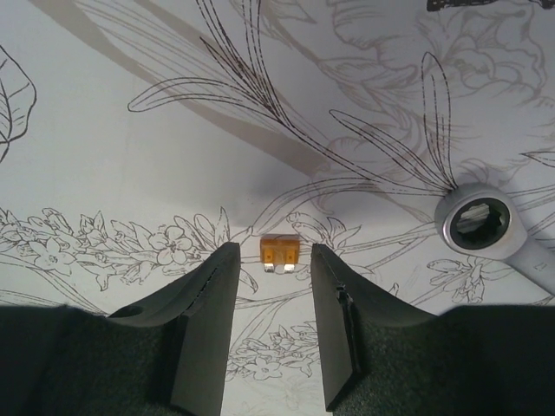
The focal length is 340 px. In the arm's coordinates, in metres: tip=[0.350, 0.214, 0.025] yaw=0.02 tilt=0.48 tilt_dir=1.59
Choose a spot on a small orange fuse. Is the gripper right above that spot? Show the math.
Small orange fuse: at (278, 251)
Going straight down, the gripper lands at: (268, 234)
Gap right in the image ≈ 0.005 m
Gap up in the image ≈ -0.008 m
Image right, in the arm's axes = (cos(yaw), sin(yaw)) = (cos(0.02), sin(0.02)) = (1.000, 0.020)
Image up, in the arm's axes = (-sin(yaw), cos(yaw)) = (-0.020, 1.000)
Move = gap right · image right + gap up · image up = 0.005 · (1.000, 0.020) + (-0.008) · (-0.020, 1.000) = (0.005, -0.008) m
Goal = tip + move = (0.350, 0.214) + (0.005, -0.008) = (0.355, 0.206) m
Length of the move = √(0.005² + (-0.008)²) = 0.009 m
Lined up (within 0.02 m)? 0.009 < 0.02, so yes
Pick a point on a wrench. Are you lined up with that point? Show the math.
Wrench: at (481, 224)
Going straight down, the gripper lands at: (268, 234)
Gap right in the image ≈ 0.100 m
Gap up in the image ≈ 0.007 m
Image right, in the arm's axes = (cos(yaw), sin(yaw)) = (cos(0.02), sin(0.02)) = (1.000, 0.020)
Image up, in the arm's axes = (-sin(yaw), cos(yaw)) = (-0.020, 1.000)
Move = gap right · image right + gap up · image up = 0.100 · (1.000, 0.020) + 0.007 · (-0.020, 1.000) = (0.100, 0.009) m
Goal = tip + move = (0.350, 0.214) + (0.100, 0.009) = (0.450, 0.223) m
Length of the move = √(0.100² + 0.009²) = 0.100 m
Lined up (within 0.02 m)? 0.100 ≥ 0.02, so no
